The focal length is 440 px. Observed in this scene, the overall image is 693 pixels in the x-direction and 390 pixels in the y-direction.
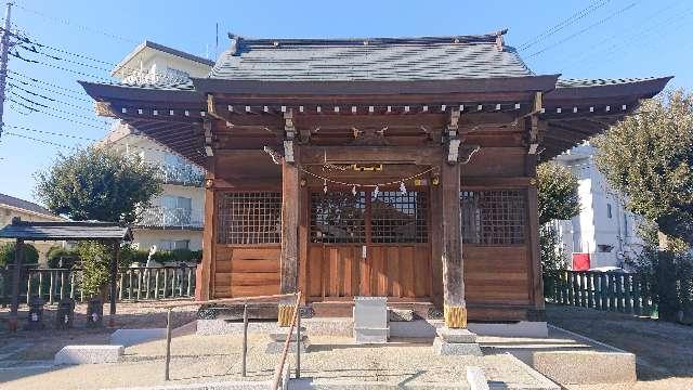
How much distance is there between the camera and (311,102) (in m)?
6.68

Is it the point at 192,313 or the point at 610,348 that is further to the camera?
the point at 192,313

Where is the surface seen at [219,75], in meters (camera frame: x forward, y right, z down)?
(7.61, -2.22, -2.09)

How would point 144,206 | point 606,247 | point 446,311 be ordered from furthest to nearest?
point 606,247, point 144,206, point 446,311

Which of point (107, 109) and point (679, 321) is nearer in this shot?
point (107, 109)

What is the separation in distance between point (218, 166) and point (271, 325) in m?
3.05

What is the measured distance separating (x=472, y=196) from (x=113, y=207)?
15313 mm

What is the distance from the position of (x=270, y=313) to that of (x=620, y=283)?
10.3 meters

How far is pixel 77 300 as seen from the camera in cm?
1445

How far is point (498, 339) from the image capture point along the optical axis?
7.29 m

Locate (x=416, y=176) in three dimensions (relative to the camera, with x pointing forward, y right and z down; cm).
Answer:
(779, 125, -34)

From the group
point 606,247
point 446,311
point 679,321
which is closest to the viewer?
point 446,311

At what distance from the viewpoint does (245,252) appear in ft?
26.1

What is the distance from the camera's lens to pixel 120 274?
15.1 meters

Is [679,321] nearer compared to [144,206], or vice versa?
[679,321]

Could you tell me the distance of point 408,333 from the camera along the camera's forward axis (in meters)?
7.53

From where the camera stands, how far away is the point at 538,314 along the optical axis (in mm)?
7734

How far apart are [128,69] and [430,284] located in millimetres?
34231

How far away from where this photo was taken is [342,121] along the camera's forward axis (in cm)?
724

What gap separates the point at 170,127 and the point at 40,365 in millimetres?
4263

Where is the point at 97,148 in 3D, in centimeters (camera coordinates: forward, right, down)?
(1869, -1067, -198)

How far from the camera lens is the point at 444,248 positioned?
694 centimetres

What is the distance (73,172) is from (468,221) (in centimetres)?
1627
